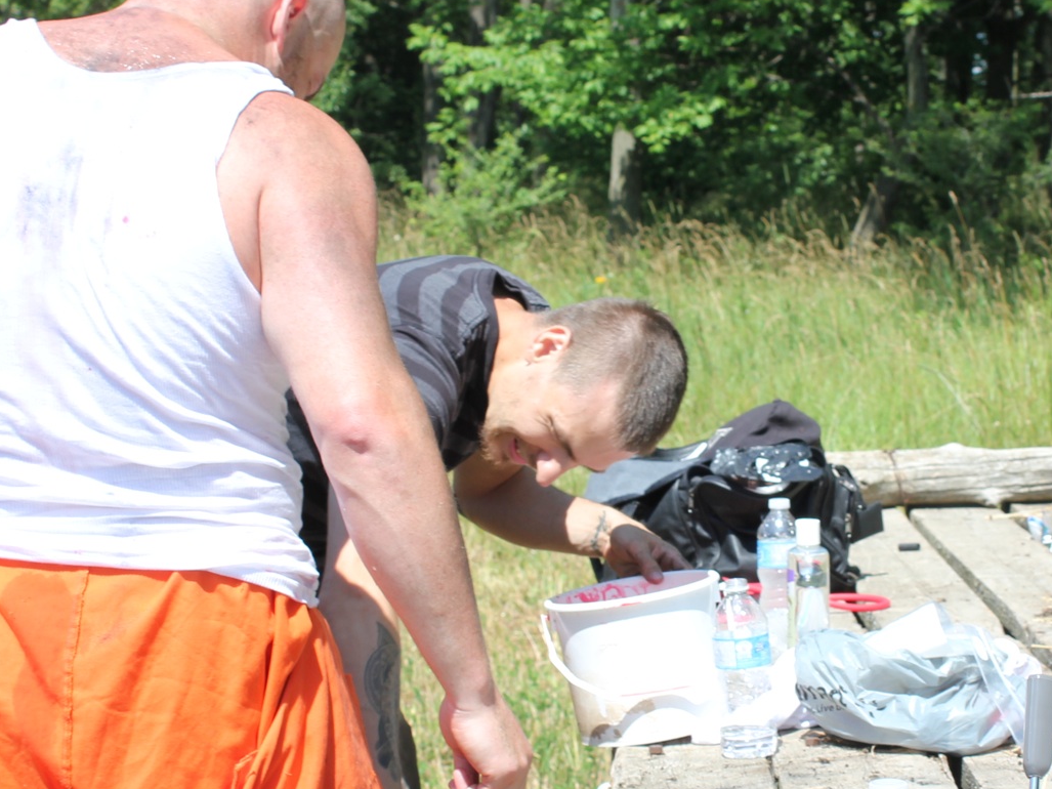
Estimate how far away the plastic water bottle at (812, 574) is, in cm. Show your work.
Endpoints: (798, 519), (797, 644)
Physical size ≈ 30.0 cm
Size in the image = sqrt((798 - 797)^2 + (644 - 519)^2) = 125 px
Focal length ≈ 1600 px
Distance = focal length * physical size / size in the image = 1600 * 30.0 / 125 = 384.0 cm
